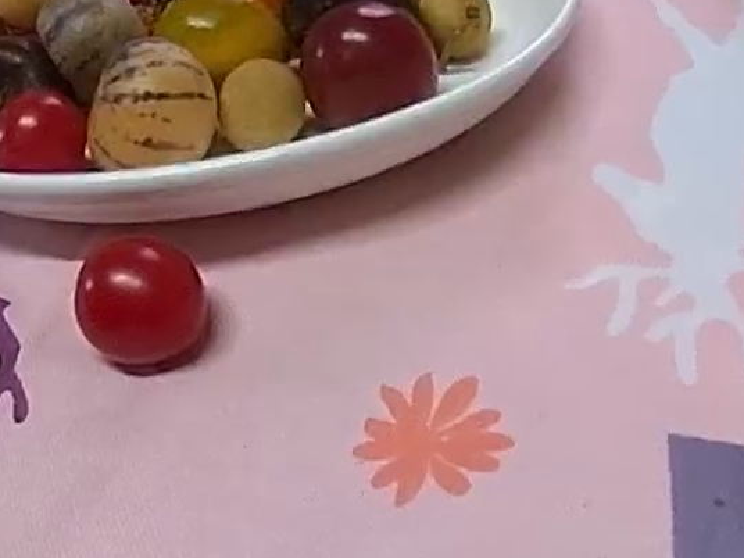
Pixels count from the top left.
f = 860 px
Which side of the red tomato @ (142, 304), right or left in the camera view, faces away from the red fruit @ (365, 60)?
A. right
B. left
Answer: B
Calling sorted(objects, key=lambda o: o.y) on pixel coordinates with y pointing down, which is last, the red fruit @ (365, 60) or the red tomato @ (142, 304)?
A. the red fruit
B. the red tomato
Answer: B
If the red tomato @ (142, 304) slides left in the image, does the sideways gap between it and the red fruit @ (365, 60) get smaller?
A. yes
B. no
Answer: B
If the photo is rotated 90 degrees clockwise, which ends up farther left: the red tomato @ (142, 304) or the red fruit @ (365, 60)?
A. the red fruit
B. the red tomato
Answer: B
